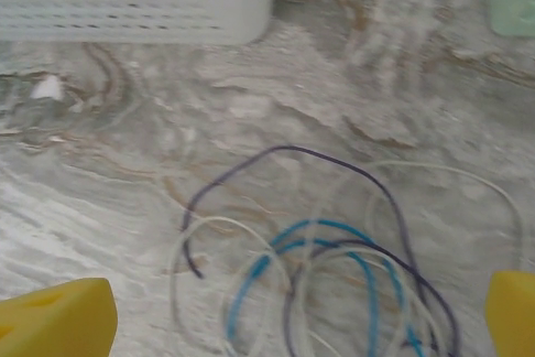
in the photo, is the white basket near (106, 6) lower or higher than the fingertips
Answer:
higher
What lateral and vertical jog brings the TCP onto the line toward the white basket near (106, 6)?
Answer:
91 millimeters to the left and 39 millimeters up
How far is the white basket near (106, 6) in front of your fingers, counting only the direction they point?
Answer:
approx. 143 millimeters
